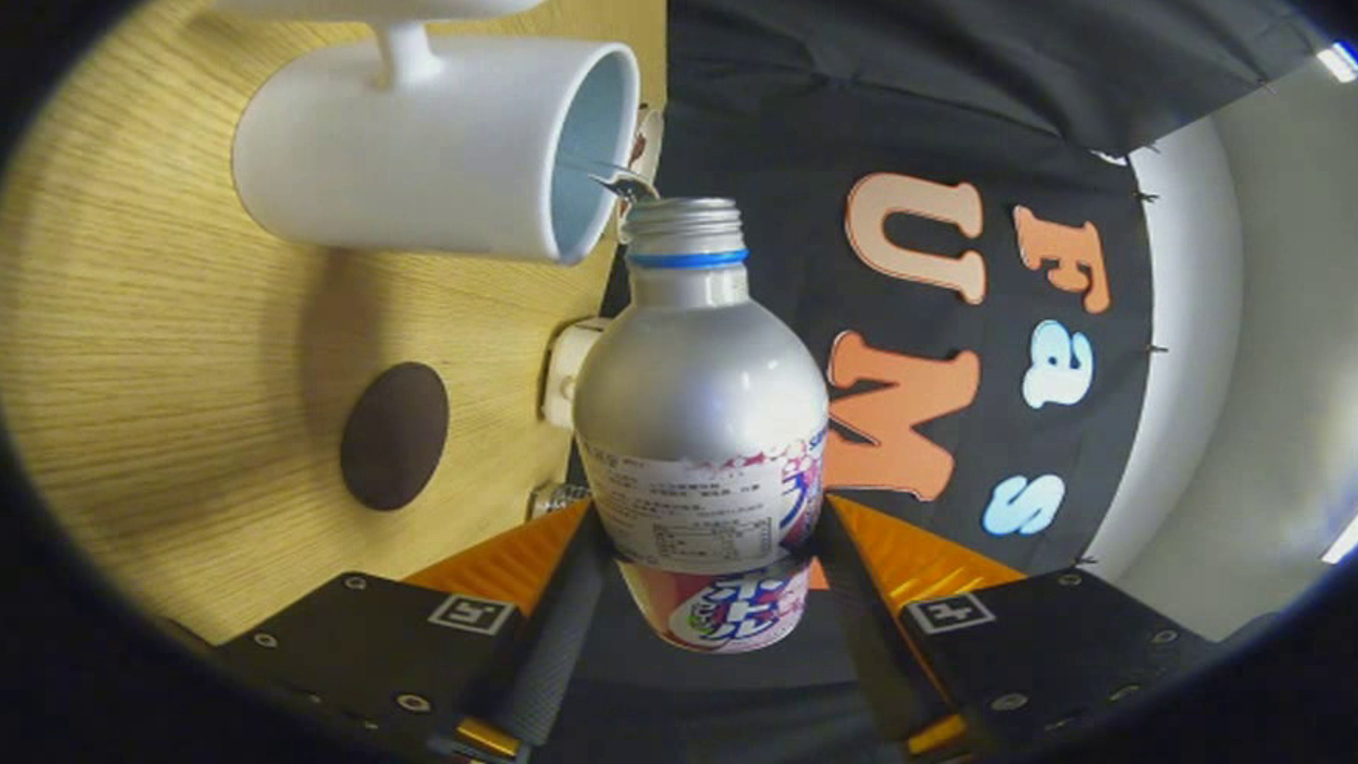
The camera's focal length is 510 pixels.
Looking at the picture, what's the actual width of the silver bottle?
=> approximately 5.8 cm
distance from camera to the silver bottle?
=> approximately 10.0 cm
